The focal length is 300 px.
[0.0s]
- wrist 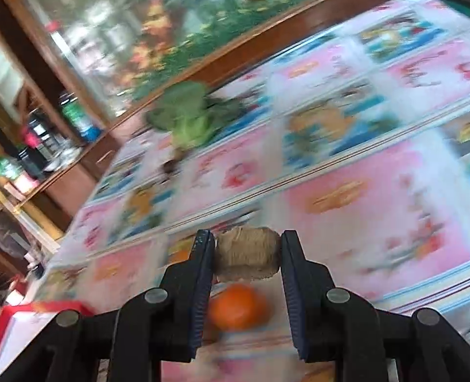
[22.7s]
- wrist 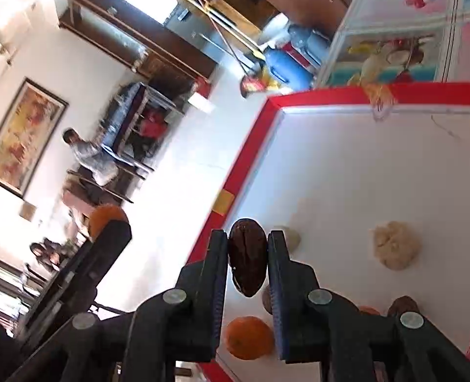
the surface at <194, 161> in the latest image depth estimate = 264 cm
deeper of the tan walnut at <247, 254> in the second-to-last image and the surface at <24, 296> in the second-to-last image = the surface at <24, 296> in the second-to-last image
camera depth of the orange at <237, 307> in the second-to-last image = 18 cm
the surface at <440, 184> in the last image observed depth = 15 cm
